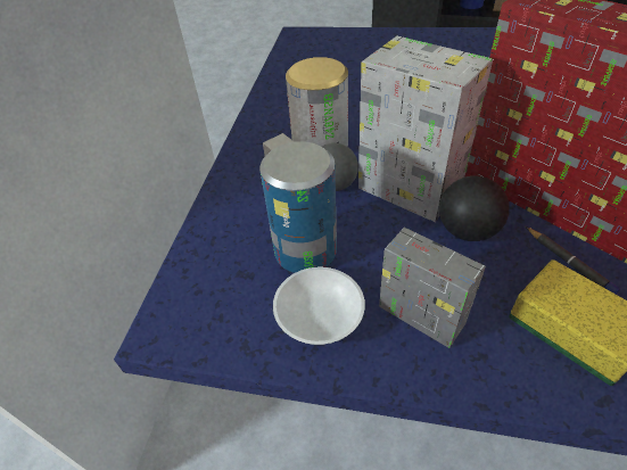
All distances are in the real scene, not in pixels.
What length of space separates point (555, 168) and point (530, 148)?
31mm

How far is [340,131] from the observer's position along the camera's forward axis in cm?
56.0

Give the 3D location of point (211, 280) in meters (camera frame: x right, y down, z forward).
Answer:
(-0.106, 0.047, 0.463)

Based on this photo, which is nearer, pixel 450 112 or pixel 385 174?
pixel 450 112

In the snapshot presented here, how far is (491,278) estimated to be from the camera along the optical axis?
449 mm

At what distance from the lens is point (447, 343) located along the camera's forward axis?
15.59 inches

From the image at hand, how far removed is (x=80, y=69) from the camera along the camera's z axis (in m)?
0.645

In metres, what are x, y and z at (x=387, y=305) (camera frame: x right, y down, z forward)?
(0.068, 0.065, 0.421)

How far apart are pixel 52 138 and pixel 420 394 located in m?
0.565

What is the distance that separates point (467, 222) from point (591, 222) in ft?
0.415

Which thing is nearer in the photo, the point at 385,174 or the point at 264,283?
the point at 264,283

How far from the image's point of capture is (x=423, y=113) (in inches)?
16.63

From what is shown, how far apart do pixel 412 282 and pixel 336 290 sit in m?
0.087

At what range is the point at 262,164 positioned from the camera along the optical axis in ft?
1.299

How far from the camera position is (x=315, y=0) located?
8.544ft

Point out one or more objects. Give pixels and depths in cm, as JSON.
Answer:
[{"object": "box", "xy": [428, 286], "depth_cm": 36.4}, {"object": "can", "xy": [319, 101], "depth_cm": 51.7}, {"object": "pen", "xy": [574, 262], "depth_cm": 44.7}, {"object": "sponge", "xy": [584, 321], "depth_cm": 37.3}]

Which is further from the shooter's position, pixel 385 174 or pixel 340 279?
pixel 385 174

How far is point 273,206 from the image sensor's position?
40.0 centimetres
